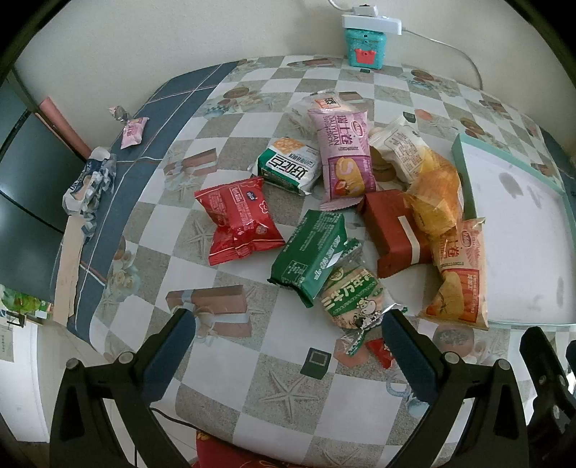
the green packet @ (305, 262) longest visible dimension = 6.9 cm.
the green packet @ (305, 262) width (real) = 4.3 cm.
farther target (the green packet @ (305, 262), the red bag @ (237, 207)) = The red bag.
